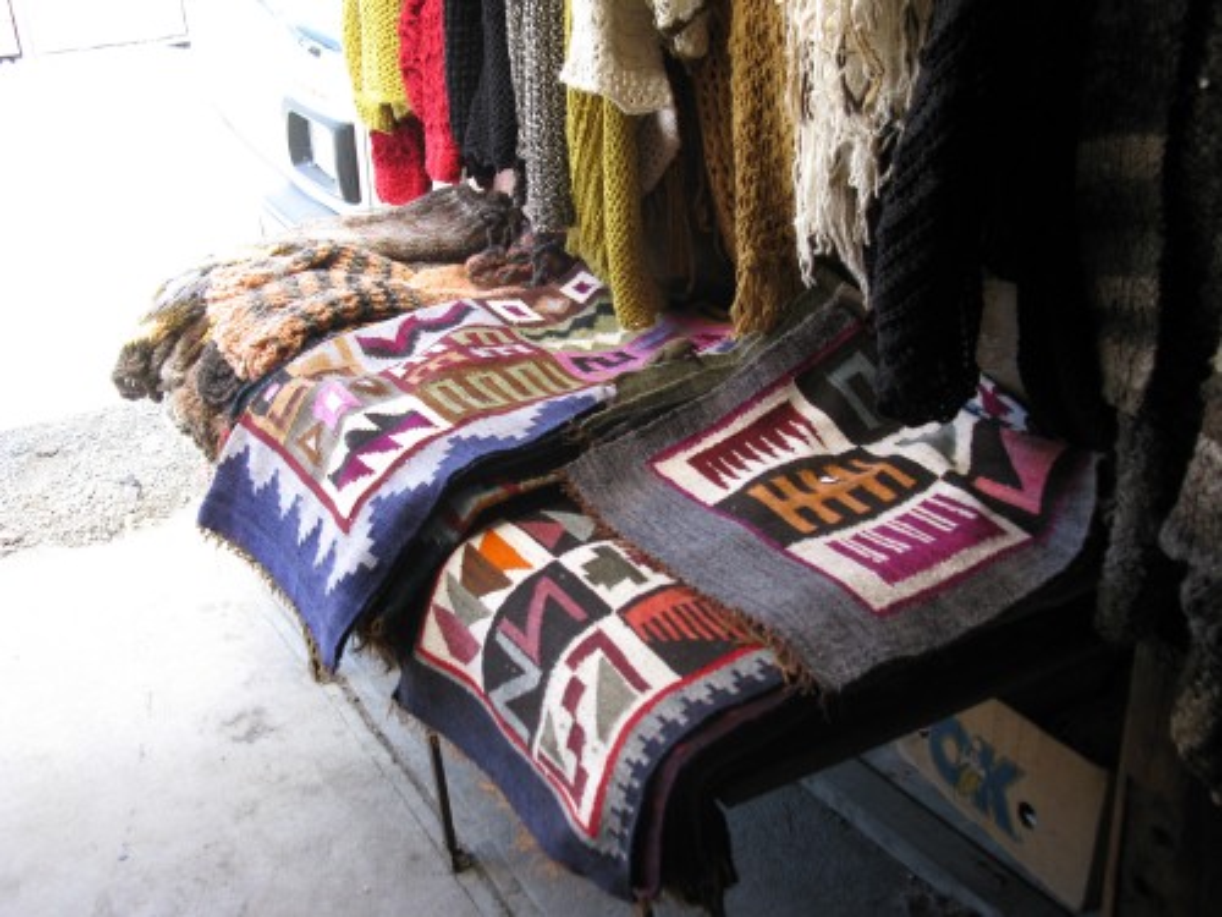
will need to grip the folded wool blanket at <846, 502>, how wide is it
Report lengths in m. 0.67 m
Which one is more in the foreground, the folded wool blanket at <846, 502> or the metal bench leg? The folded wool blanket
Can you tell how far the patterned textile with red squares at <575, 676> is from the camera in m? 2.39 m
